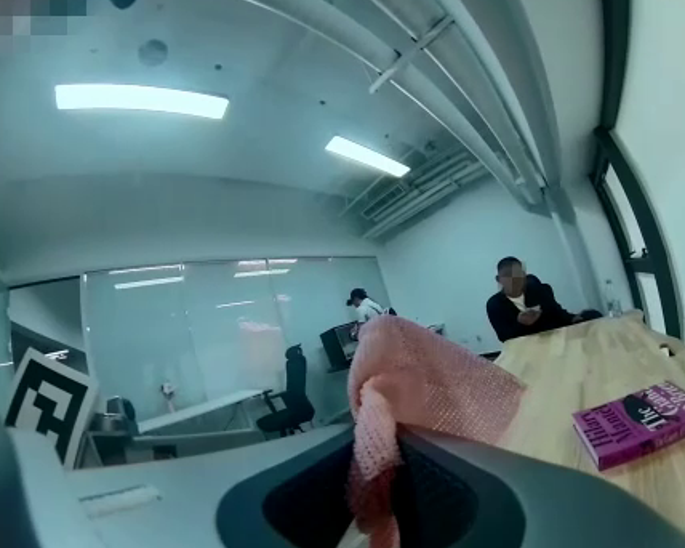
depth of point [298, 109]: 2.32 m
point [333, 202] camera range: 4.44 m
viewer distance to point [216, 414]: 2.14 m
